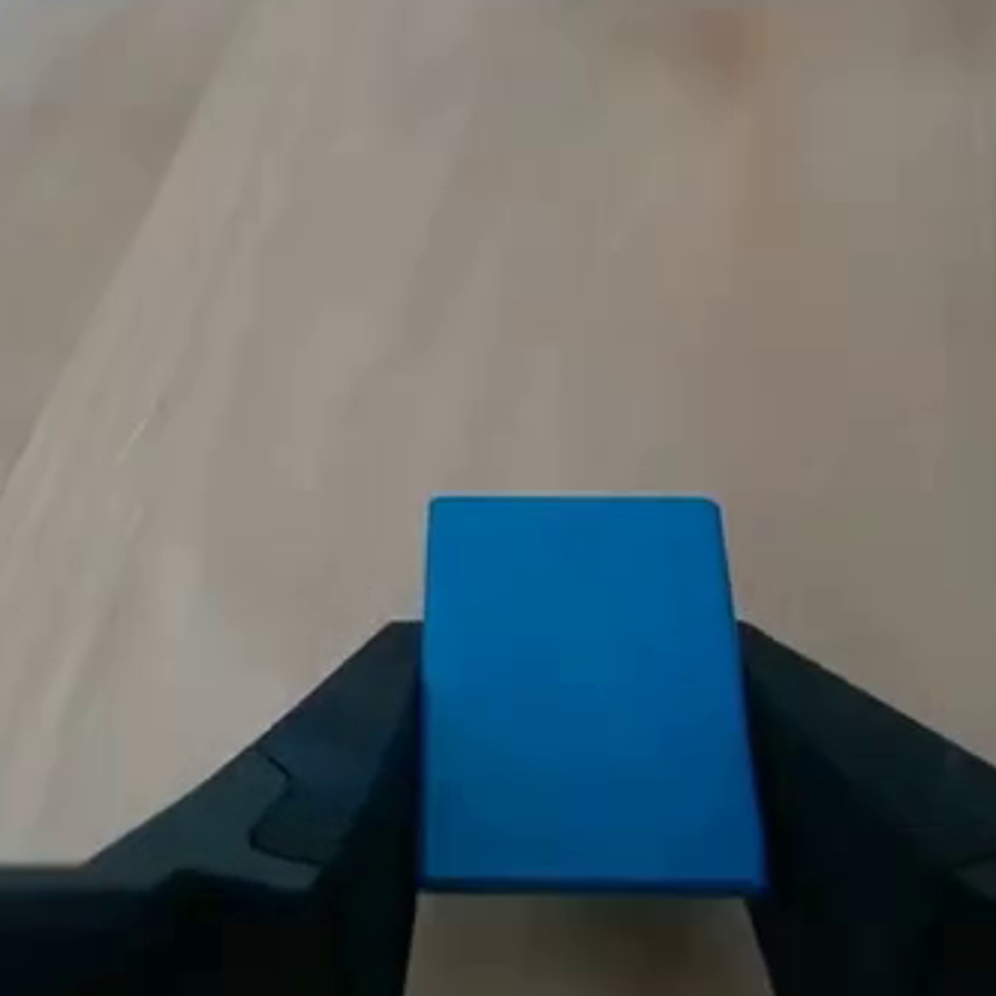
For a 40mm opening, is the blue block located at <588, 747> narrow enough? Yes.
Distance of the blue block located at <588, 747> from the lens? It's roughly 3in from the lens.
